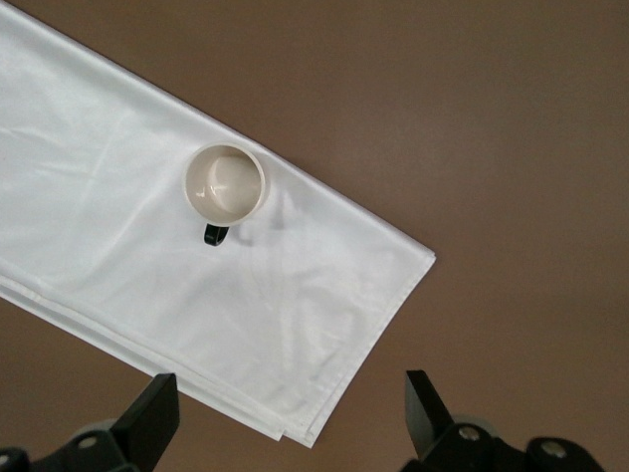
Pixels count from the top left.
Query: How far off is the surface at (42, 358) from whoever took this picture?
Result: roughly 55.2 centimeters
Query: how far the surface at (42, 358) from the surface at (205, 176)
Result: roughly 35.9 centimeters
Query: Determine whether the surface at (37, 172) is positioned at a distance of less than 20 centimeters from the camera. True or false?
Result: false
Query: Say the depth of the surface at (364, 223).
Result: roughly 51.6 centimeters
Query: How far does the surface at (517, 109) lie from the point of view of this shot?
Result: roughly 49.7 centimeters
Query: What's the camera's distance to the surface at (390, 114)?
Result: roughly 50.1 centimeters
